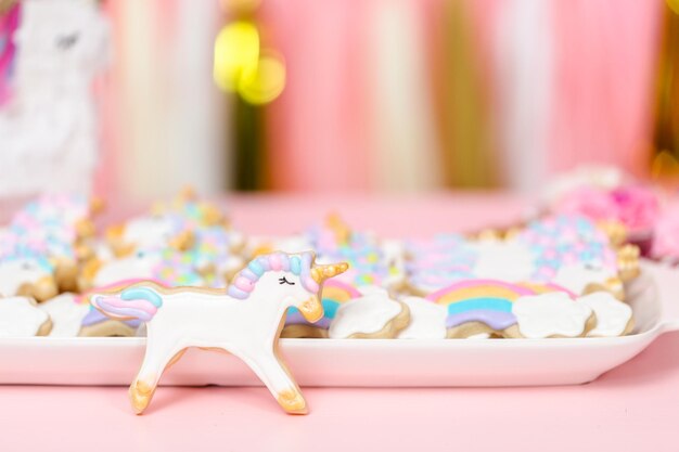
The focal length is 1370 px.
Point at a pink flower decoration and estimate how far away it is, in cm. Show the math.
Pixel: (613, 206)
Edge pixels: (559, 201), (658, 210)
Size in pixels = sqrt((658 - 559)**2 + (210 - 201)**2) = 99 px
Real size ~ 5.8 cm
Distance from the camera = focal length * real size / size in pixels = 1370 * 5.8 / 99 = 80.3 cm
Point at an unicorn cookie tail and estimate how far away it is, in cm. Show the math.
Pixel: (129, 304)
Edge pixels: (92, 305), (162, 302)
Size in pixels = sqrt((162 - 92)**2 + (305 - 302)**2) = 70 px
Real size ~ 2.7 cm
Distance from the camera = focal length * real size / size in pixels = 1370 * 2.7 / 70 = 52.8 cm
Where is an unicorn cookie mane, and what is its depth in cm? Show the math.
Pixel: (272, 265)
Edge pixels: (229, 286), (311, 263)
Size in pixels = sqrt((311 - 229)**2 + (286 - 263)**2) = 85 px
Real size ~ 3.3 cm
Distance from the camera = focal length * real size / size in pixels = 1370 * 3.3 / 85 = 53.2 cm
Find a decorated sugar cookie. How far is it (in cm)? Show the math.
Pixel: (225, 320)
Edge pixels: (92, 305), (346, 268)
Size in pixels = sqrt((346 - 92)**2 + (305 - 268)**2) = 257 px
Real size ~ 10.0 cm
Distance from the camera = focal length * real size / size in pixels = 1370 * 10.0 / 257 = 53.3 cm
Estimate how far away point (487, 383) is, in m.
0.56
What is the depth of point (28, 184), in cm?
78.3
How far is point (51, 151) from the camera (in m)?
0.79
